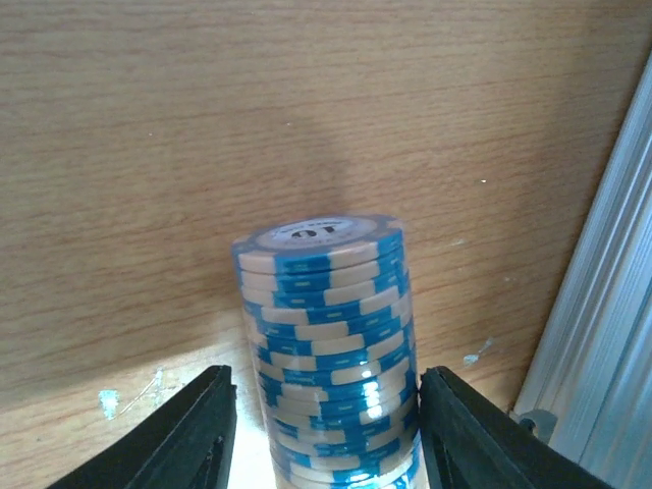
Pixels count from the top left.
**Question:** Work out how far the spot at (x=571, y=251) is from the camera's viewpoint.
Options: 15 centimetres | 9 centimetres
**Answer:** 15 centimetres

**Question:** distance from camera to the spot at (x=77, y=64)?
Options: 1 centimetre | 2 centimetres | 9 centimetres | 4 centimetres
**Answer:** 9 centimetres

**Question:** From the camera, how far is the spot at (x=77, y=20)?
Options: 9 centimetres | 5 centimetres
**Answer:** 9 centimetres

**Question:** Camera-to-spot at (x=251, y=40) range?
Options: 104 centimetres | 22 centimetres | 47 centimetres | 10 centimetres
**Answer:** 10 centimetres

